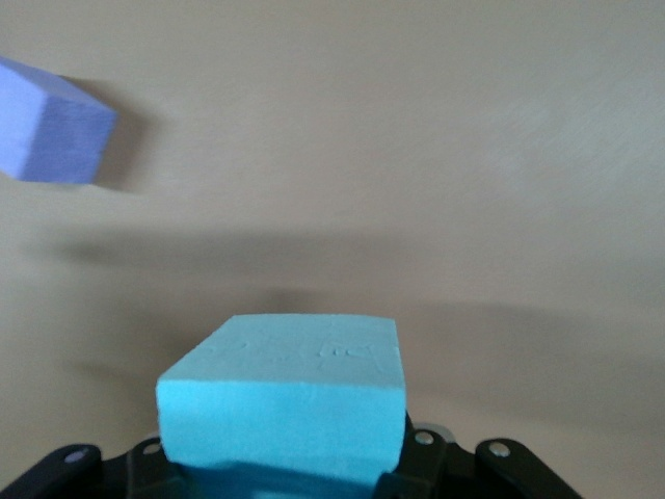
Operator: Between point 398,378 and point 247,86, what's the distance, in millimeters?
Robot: 230 millimeters.
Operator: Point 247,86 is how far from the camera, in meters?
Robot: 0.264 meters.
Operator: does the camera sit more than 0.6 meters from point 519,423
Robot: No.
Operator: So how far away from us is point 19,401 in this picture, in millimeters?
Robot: 343 millimeters.
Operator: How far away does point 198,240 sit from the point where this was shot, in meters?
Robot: 0.286 meters.
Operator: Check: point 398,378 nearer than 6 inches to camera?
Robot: Yes.
